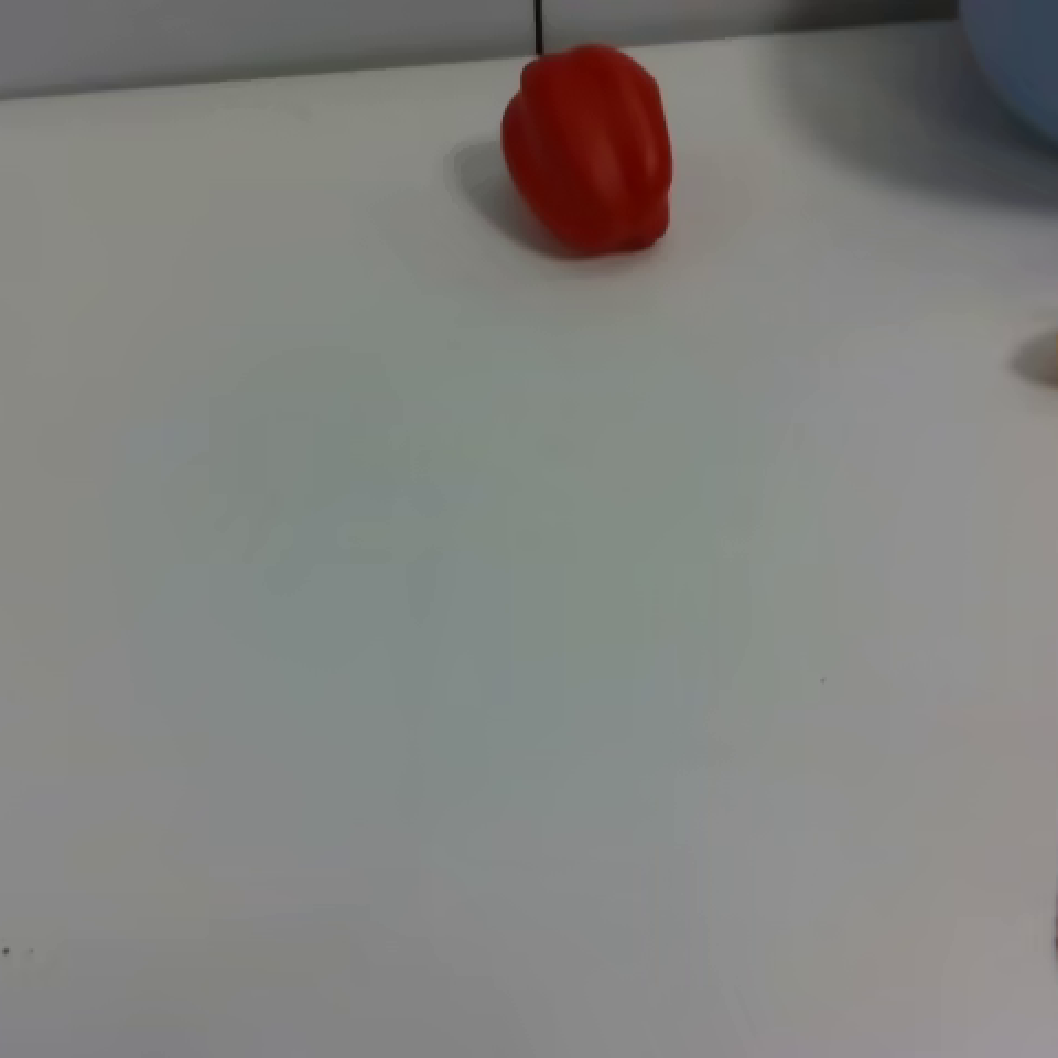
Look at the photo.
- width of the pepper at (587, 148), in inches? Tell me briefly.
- A gripper closing on the pepper at (587, 148) needs an opening of about 2.6 inches.
